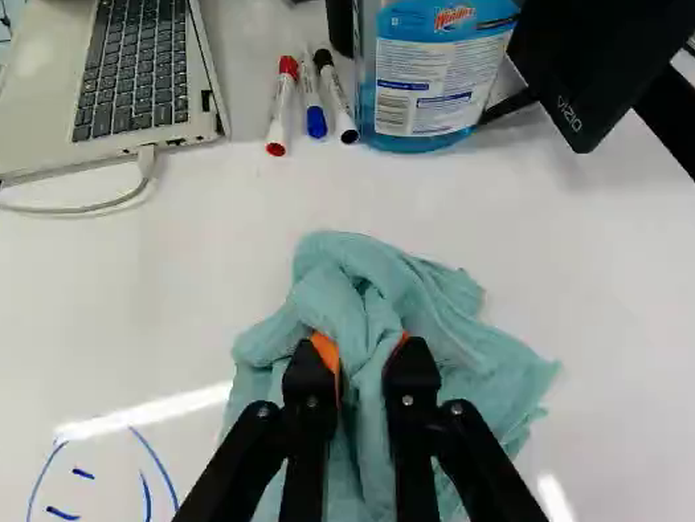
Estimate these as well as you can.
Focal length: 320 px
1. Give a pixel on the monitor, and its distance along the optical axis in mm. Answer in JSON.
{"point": [614, 23], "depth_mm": 183}
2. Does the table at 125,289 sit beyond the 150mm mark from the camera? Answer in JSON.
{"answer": true}
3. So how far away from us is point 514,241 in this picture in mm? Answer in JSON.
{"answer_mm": 248}
